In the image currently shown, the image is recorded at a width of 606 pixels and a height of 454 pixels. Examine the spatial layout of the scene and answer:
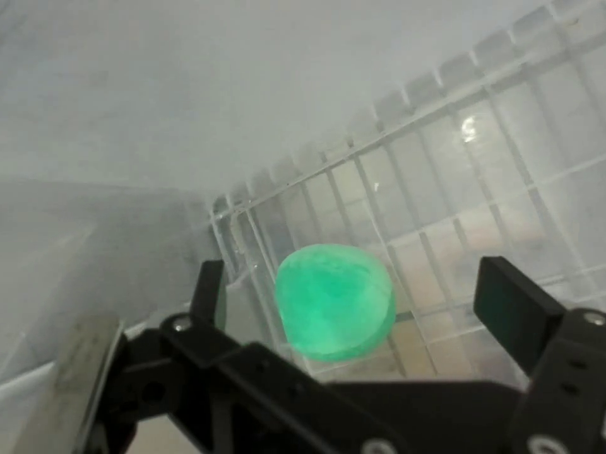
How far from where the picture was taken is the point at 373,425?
0.076 metres

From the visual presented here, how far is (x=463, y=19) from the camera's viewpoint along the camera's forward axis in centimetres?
23.6

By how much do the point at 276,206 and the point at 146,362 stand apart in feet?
0.707

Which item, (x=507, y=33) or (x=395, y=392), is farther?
(x=507, y=33)

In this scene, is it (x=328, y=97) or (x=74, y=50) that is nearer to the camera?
(x=74, y=50)

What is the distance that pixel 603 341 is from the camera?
11.2cm

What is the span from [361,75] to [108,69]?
130mm

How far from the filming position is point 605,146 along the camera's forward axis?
0.230 metres

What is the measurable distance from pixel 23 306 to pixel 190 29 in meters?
0.142

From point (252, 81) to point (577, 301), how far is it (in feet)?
0.629

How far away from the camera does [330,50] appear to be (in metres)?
0.211

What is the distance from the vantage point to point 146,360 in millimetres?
109

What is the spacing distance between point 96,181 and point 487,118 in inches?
8.20

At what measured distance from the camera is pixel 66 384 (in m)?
0.092

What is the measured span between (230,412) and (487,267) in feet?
0.340

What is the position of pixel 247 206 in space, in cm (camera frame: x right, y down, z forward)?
(-4.0, -1.5, 32.8)

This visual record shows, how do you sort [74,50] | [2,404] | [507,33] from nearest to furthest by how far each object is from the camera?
[74,50], [2,404], [507,33]

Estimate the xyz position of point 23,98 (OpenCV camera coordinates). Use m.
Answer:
(-0.100, -0.046, 0.159)

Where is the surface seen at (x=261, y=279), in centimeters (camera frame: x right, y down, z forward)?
(-3.0, 3.8, 32.7)

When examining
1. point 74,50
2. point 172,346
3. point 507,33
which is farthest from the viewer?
point 507,33

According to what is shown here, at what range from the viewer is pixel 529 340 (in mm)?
136

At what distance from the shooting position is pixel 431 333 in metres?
0.275

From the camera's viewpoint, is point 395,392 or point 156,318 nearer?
point 395,392
